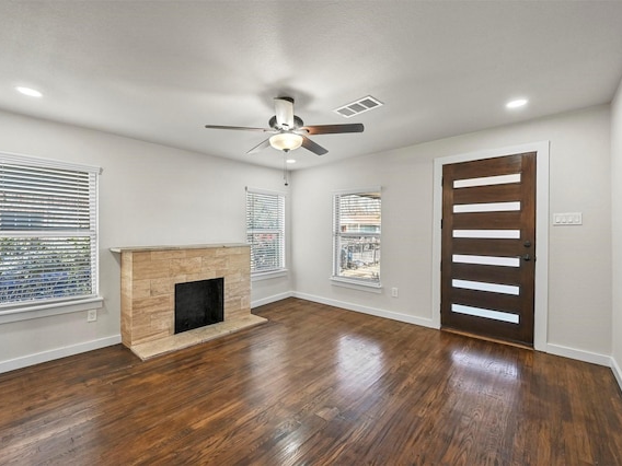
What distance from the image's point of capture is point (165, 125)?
10.2 ft

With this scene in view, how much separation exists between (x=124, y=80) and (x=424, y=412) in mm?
3432

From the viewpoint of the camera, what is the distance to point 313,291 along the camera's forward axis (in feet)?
17.7

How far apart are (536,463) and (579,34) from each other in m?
2.58

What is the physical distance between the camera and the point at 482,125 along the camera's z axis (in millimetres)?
3327

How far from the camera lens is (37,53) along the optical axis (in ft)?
5.97

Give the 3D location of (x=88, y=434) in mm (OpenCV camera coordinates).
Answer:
(-1481, 1340, 1836)

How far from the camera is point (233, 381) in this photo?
2538 millimetres

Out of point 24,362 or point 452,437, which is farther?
point 24,362

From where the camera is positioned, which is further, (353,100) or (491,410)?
(353,100)

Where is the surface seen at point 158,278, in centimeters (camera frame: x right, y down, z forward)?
(-187, 55, 340)

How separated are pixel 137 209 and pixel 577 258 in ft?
16.5

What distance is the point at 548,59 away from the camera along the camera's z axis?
2.05 metres

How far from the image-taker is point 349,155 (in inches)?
184

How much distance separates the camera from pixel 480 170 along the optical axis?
11.7ft

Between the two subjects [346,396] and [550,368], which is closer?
[346,396]

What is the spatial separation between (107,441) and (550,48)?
386 centimetres

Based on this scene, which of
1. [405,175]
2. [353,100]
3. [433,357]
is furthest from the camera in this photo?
[405,175]

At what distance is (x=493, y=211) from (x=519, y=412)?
84.7 inches

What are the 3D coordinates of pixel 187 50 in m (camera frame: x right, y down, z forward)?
(-0.82, -1.20, 1.84)

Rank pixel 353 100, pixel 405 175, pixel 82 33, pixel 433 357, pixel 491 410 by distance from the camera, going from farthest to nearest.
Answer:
1. pixel 405 175
2. pixel 433 357
3. pixel 353 100
4. pixel 491 410
5. pixel 82 33

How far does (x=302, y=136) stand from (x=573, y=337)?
344 centimetres

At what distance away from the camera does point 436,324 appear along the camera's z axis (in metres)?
3.91
